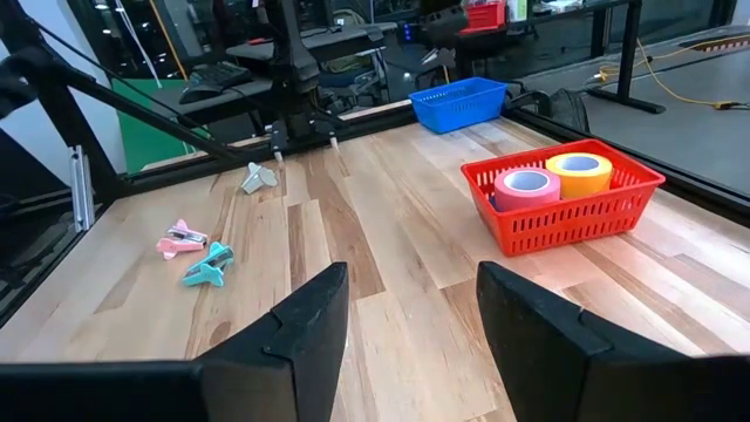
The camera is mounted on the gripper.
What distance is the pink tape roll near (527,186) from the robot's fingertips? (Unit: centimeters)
29.6

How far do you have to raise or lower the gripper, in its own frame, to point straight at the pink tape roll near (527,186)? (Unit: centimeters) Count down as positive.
5.1

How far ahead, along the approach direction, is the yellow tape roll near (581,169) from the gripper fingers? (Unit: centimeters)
27.2

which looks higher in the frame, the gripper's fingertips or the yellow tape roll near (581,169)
the yellow tape roll near (581,169)

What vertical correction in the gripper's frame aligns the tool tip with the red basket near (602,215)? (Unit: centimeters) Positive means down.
6.7

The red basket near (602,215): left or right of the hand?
right

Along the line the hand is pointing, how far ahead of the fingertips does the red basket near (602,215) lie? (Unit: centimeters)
22.3

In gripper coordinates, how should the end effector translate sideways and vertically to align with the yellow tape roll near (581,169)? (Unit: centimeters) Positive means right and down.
[18.9, 3.7]

